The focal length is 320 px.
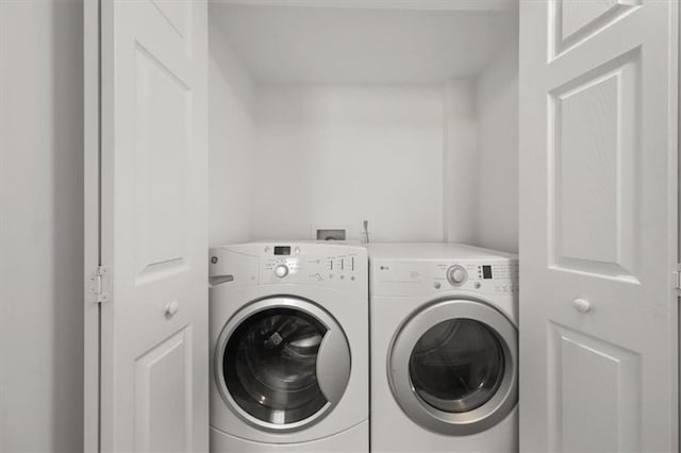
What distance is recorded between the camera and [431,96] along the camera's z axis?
218 cm

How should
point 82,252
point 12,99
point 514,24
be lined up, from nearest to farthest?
1. point 12,99
2. point 82,252
3. point 514,24

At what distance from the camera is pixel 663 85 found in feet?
2.39

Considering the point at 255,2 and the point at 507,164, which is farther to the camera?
the point at 507,164

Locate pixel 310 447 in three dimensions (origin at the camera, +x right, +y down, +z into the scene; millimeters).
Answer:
(-118, 858, 1263)

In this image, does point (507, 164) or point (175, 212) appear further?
point (507, 164)

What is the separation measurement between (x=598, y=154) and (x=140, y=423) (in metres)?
1.38

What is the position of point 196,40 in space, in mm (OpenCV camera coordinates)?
(-484, -624, 1091)

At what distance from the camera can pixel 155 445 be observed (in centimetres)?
87

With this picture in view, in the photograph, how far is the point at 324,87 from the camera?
2.16 meters

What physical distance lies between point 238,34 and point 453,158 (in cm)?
144

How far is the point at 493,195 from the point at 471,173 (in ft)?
0.88

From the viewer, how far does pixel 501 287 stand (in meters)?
1.26

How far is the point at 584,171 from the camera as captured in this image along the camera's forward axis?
0.92 m

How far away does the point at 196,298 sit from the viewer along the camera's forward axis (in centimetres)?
110

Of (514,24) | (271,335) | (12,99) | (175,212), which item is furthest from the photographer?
(514,24)

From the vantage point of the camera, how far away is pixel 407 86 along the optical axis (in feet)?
7.14

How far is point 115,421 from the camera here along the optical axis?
0.72 m

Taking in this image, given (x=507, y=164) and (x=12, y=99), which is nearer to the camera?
(x=12, y=99)

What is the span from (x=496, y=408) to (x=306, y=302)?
0.83 metres

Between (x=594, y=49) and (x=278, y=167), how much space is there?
169cm

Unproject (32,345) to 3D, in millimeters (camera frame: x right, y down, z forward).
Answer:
(-640, 246, 674)

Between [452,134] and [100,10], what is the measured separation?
6.21 ft
